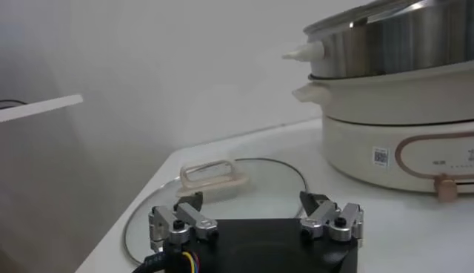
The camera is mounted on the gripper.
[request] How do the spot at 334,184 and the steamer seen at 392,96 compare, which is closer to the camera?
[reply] steamer seen at 392,96
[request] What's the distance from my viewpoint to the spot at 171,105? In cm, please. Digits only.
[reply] 68.3
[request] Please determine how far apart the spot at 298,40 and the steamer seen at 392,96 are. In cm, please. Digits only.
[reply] 42.6
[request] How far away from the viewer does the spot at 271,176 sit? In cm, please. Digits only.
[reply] 41.4
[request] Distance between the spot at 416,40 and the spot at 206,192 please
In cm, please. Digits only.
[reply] 34.1
